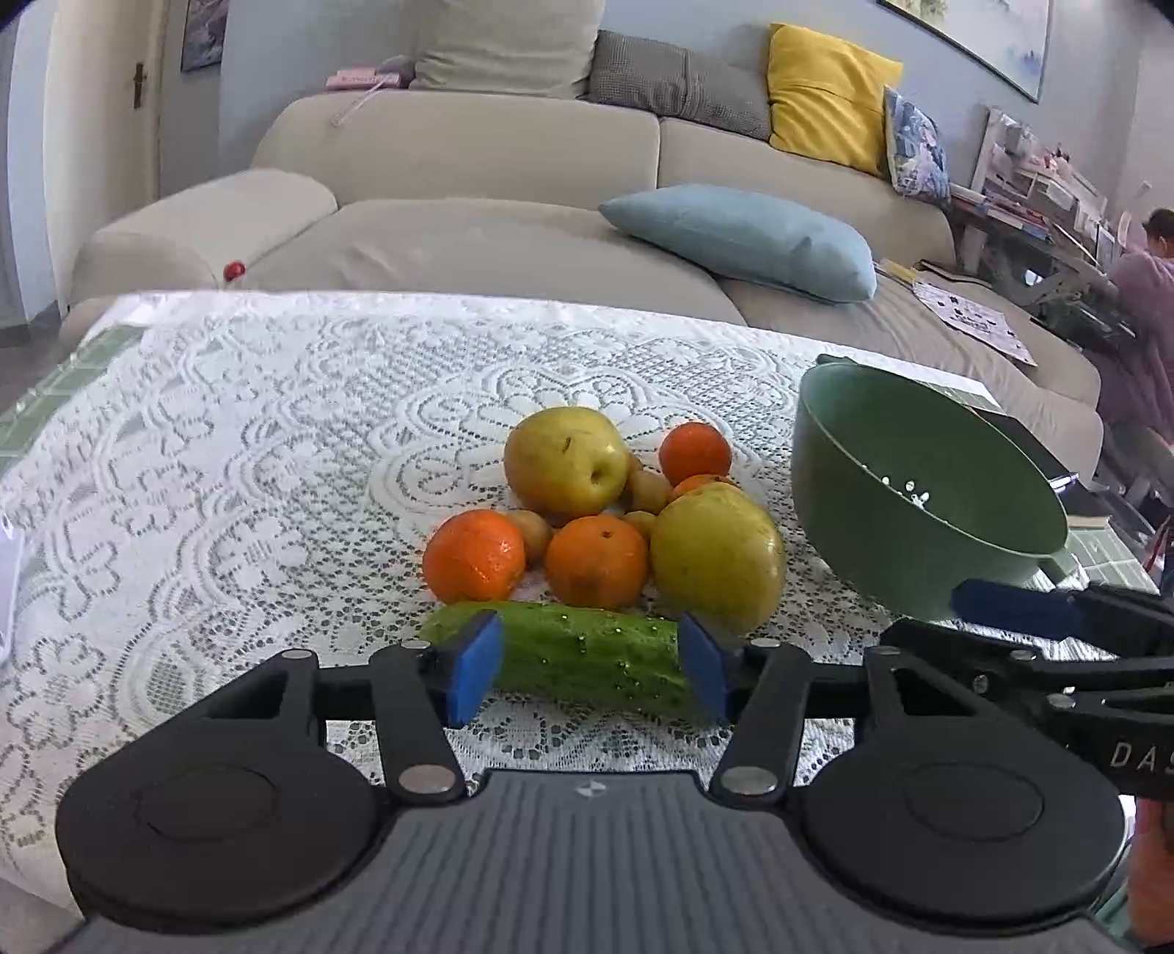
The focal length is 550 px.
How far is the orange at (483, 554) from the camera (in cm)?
23.7
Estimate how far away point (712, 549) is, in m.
0.22
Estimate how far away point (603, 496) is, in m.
0.27
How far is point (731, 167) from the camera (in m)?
1.16
